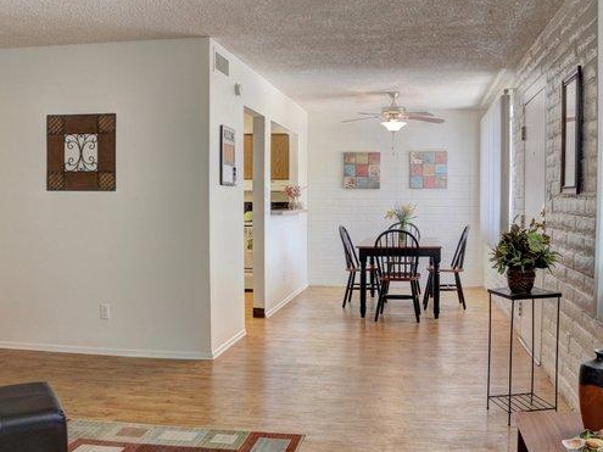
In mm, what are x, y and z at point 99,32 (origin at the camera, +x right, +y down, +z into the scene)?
(-1522, -1461, 4577)

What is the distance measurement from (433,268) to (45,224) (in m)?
3.81

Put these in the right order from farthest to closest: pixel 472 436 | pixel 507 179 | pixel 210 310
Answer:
pixel 507 179 > pixel 210 310 > pixel 472 436

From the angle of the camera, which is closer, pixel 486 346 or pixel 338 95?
pixel 486 346

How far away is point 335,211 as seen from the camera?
28.5 ft

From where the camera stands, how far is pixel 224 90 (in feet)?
16.5

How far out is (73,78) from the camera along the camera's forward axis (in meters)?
4.97

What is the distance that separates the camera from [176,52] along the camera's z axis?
15.6 feet

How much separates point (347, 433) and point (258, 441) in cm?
47

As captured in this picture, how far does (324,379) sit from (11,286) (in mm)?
2862

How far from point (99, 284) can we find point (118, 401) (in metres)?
1.46

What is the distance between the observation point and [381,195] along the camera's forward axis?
8.59 meters

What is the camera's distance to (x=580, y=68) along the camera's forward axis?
3309 mm

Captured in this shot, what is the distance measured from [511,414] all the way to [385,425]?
734 millimetres

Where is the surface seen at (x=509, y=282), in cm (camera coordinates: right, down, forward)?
(119, 32, 335)

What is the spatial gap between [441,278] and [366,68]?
12.0 ft

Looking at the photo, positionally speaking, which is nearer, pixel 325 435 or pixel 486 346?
pixel 325 435

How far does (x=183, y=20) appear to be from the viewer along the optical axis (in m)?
4.22

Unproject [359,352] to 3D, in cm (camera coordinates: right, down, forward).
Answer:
(48, 104, 486)

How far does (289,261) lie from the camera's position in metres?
7.53

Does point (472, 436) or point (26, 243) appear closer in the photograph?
point (472, 436)

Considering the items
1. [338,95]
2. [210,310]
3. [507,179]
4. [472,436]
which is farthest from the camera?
[338,95]

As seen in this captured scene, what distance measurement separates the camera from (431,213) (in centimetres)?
845
